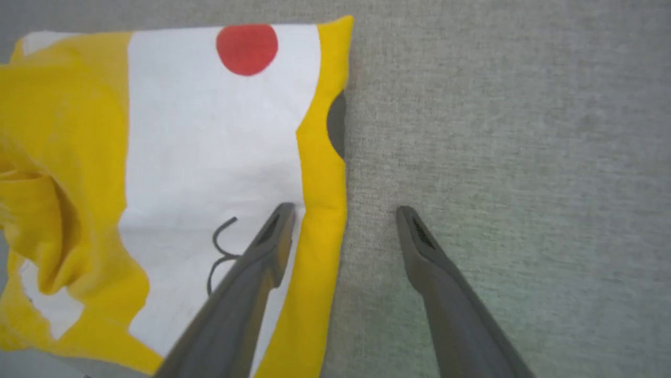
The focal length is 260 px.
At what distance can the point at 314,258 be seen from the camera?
4.08 inches

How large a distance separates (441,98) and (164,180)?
0.122 m

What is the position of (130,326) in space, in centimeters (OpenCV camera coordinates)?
(-10.1, 6.8, 12.4)

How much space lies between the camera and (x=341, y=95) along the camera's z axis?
101 mm

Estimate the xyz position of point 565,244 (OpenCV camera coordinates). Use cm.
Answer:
(7.8, 1.9, 8.6)

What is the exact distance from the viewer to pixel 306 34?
9.9cm

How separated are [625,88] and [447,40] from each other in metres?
0.064

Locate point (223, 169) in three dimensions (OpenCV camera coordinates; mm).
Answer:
(-47, -8, 109)

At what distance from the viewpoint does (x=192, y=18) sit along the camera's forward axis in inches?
5.39

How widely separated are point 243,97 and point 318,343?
4.17 inches

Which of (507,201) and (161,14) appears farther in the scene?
(161,14)

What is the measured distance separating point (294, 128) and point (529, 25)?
9.8 centimetres

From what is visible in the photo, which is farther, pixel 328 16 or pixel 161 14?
pixel 161 14

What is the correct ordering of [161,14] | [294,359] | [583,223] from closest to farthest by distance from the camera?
1. [583,223]
2. [294,359]
3. [161,14]

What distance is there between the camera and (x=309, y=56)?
0.328ft

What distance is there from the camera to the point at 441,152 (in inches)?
3.88

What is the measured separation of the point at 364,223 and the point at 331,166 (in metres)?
0.026

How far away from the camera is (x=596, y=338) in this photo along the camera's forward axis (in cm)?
8.2

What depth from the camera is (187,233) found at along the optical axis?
0.120m

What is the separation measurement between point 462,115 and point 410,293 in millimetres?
70

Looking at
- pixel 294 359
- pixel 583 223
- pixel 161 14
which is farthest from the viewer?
pixel 161 14

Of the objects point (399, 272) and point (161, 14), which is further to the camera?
point (161, 14)

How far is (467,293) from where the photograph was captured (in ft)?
0.217
